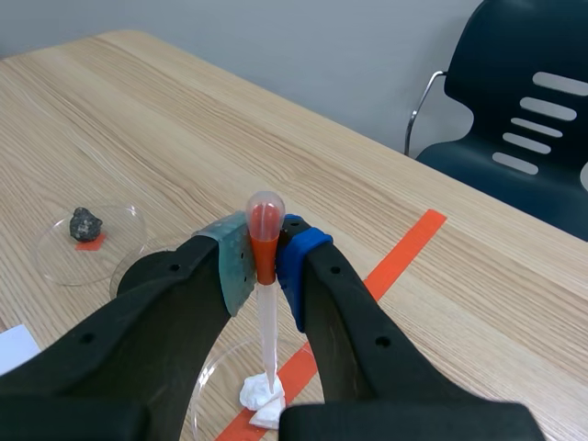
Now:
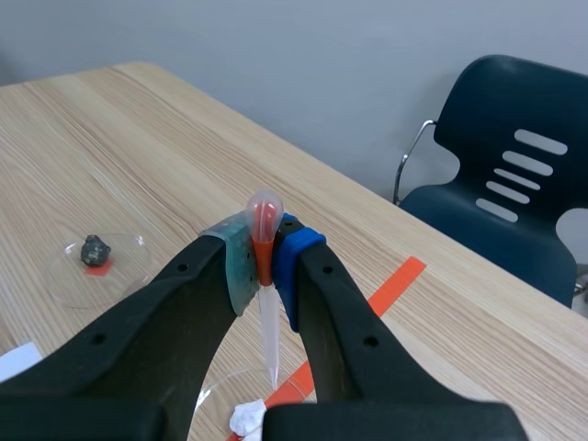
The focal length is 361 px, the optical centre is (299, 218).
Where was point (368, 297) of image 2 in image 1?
[385, 256]
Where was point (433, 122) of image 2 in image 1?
[442, 73]
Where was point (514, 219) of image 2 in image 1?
[535, 171]
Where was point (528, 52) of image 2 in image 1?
out of view
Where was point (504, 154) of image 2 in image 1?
[522, 101]
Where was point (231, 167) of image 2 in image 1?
[227, 129]
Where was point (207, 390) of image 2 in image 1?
[212, 366]
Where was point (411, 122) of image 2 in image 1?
[418, 76]
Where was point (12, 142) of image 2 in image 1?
out of view
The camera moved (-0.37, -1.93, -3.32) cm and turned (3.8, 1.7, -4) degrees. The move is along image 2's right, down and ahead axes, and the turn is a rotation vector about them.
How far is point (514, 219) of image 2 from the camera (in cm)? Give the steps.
Match in image 1: (535, 171)
Lens distortion: small
With the camera's turn undone = (535, 171) rotated by (-3.8, -1.7, 4) degrees = (521, 212)
Shift in x = 521 - 514 = 7 px, too small to triangulate
Depth by eye ≈ 92.3 cm
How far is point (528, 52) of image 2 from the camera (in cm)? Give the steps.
Match in image 1: out of view, so can't triangulate
Depth by eye ≈ 79.3 cm
